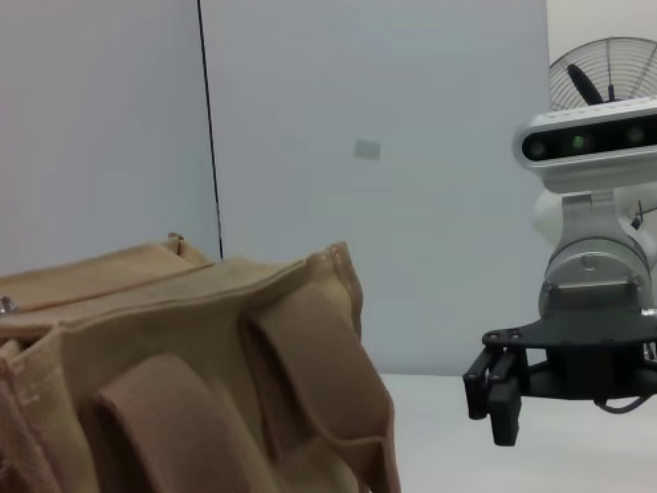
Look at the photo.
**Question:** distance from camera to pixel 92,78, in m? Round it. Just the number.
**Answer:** 0.81

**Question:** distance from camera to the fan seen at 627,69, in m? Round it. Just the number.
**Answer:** 2.64

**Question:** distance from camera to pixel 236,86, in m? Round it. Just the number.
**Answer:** 1.03

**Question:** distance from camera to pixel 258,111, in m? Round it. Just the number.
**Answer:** 1.02

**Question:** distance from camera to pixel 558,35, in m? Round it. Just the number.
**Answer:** 2.65

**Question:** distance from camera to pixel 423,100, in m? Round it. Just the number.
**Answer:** 0.96

